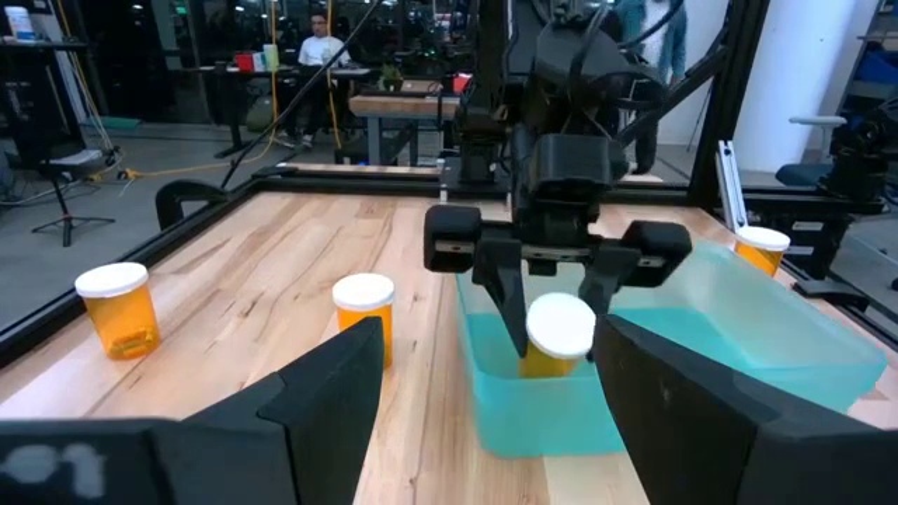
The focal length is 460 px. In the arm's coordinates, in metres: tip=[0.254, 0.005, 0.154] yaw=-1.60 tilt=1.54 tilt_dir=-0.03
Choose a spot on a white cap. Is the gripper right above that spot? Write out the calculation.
White cap: at (114, 279)
Going straight down, the gripper lands: below the image
Gap right in the image ~ -0.258 m
Gap up in the image ~ 0.204 m
Image right, in the arm's axes = (cos(yaw), sin(yaw)) = (cos(-1.60), sin(-1.60)) = (-0.029, -1.000)
Image up, in the arm's axes = (-sin(yaw), cos(yaw)) = (1.000, -0.029)
Move = gap right * image right + gap up * image up = -0.258 * (-0.029, -1.000) + 0.204 * (1.000, -0.029) = (0.211, 0.252) m
Goal = tip + move = (0.254, 0.005) + (0.211, 0.252) = (0.465, 0.257) m
Distance to move = sqrt(0.211**2 + 0.252**2) = 0.329 m
Lined up (within 0.02 m)? 0.329 >= 0.02, so no
